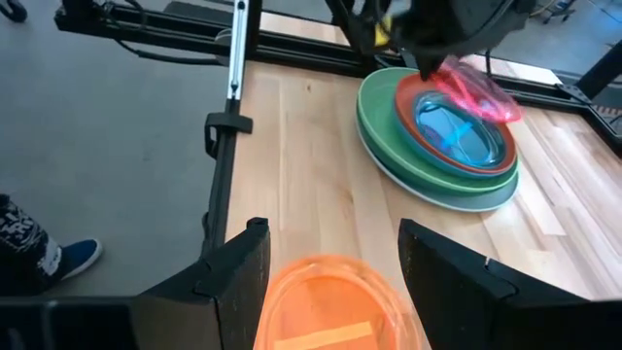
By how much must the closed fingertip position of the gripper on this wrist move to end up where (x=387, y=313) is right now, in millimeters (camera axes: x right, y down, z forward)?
(67, 118, 206)

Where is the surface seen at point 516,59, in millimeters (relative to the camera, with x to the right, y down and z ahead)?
(1856, -1050, 2800)

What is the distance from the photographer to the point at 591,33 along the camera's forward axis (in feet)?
12.062

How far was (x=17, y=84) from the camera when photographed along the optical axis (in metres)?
1.452

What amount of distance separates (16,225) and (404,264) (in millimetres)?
1018

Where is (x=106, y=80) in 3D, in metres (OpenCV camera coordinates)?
(-1.028, -0.490, 1.585)

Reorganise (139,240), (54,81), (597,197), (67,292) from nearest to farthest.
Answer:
(597,197) < (67,292) < (139,240) < (54,81)

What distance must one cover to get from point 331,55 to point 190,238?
0.904 metres

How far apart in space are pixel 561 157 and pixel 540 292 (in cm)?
64.3

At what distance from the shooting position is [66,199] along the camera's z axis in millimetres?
1173

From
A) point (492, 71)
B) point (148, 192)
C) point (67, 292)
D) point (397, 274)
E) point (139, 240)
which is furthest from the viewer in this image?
point (148, 192)

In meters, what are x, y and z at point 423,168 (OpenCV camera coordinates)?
(0.148, -0.011, 0.409)

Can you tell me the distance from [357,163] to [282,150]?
104mm

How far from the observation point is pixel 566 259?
41.3cm

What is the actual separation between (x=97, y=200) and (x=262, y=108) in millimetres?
1060

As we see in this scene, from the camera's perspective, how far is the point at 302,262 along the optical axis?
328 mm

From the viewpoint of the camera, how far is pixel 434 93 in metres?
0.496

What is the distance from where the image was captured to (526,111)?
2.081ft

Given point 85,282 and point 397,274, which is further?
point 85,282

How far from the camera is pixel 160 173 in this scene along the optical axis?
4.363ft

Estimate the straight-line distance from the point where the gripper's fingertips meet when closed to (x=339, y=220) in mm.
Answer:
266

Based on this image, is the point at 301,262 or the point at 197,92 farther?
the point at 197,92

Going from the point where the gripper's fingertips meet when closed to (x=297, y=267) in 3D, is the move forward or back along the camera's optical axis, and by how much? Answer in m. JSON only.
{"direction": "forward", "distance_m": 0.214}

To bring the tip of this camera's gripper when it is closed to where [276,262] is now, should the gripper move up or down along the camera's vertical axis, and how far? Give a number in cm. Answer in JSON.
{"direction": "down", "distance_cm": 6.9}

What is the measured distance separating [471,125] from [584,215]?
0.708ft

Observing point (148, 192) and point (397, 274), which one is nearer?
point (397, 274)

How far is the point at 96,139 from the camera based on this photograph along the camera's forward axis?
4.464ft
